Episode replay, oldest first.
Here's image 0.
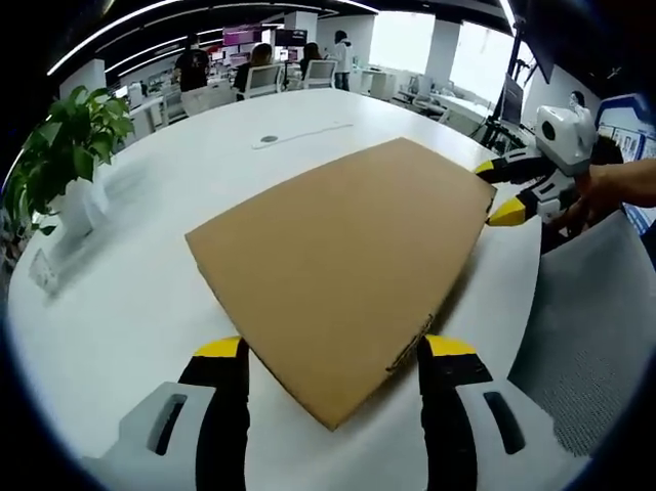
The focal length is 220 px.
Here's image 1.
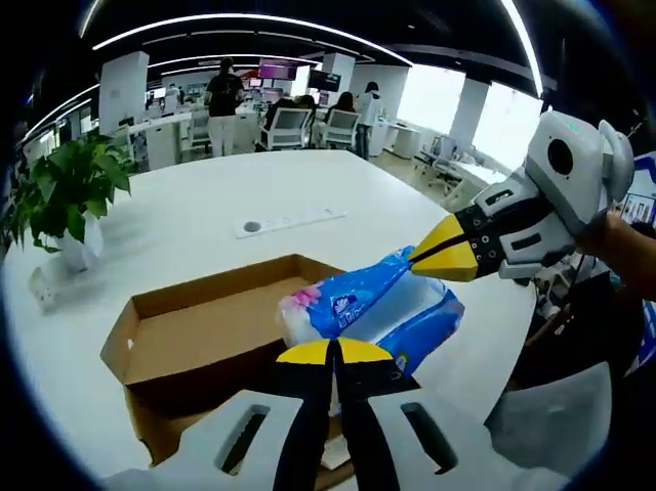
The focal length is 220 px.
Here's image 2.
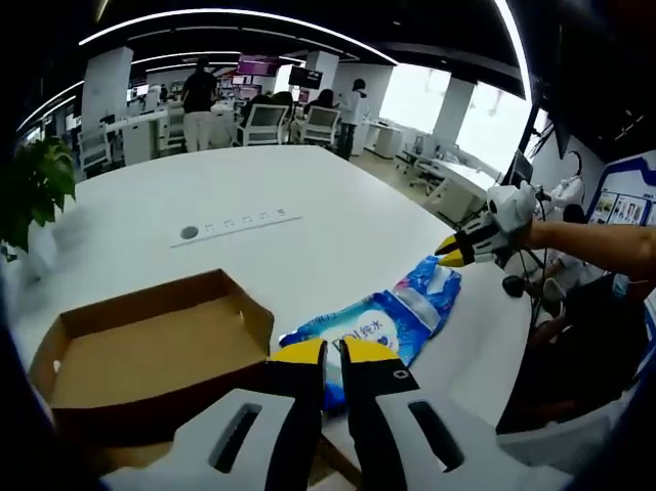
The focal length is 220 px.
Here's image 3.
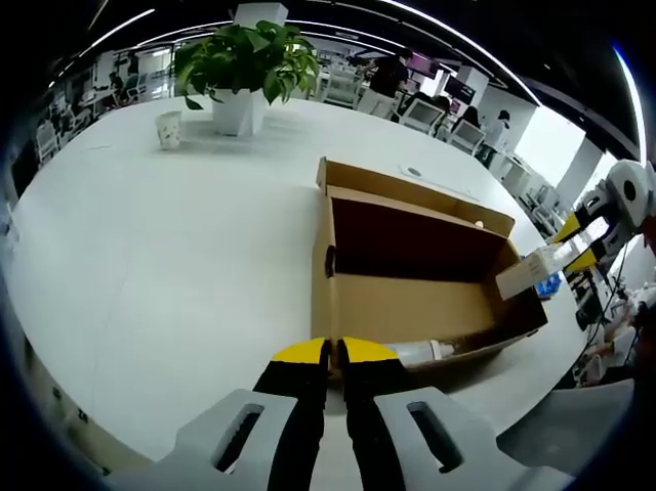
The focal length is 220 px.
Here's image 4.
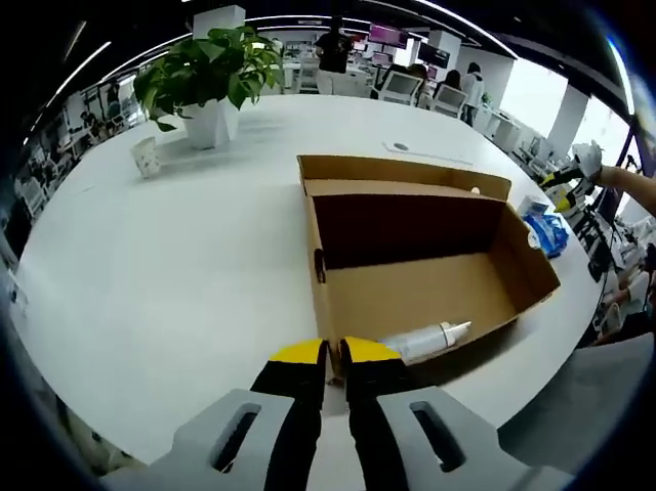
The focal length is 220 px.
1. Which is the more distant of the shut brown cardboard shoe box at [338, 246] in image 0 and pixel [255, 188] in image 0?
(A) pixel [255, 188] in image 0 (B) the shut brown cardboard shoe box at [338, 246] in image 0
(A) pixel [255, 188] in image 0
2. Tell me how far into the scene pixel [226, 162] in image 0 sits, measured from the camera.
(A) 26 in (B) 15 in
(B) 15 in
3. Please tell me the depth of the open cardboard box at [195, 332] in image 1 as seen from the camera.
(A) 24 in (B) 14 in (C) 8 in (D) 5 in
(C) 8 in
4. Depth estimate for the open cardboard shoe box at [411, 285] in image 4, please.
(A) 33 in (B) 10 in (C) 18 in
(B) 10 in
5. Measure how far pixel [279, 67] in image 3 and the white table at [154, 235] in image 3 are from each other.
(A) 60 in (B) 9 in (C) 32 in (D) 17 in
(D) 17 in
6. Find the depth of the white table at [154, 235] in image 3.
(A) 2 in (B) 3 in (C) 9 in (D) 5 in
(C) 9 in
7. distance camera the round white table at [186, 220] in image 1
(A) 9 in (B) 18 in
(B) 18 in
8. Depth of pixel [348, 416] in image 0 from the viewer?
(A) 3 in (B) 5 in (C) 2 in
(A) 3 in
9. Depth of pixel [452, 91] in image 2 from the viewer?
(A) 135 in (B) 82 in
(A) 135 in
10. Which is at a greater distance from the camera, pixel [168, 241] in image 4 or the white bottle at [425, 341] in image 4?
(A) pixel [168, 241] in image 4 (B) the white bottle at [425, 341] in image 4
(A) pixel [168, 241] in image 4
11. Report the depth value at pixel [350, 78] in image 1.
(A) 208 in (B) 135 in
(A) 208 in
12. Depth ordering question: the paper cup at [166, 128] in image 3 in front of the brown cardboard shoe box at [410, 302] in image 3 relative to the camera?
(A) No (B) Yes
(A) No
